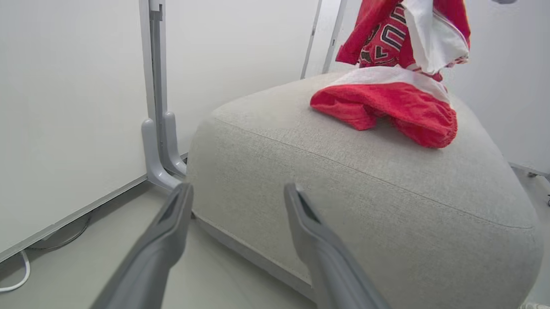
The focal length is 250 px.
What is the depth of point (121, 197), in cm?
72.1
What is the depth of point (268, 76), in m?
1.132
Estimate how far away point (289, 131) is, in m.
0.392
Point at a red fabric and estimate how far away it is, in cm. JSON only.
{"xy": [357, 103], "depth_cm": 37.3}
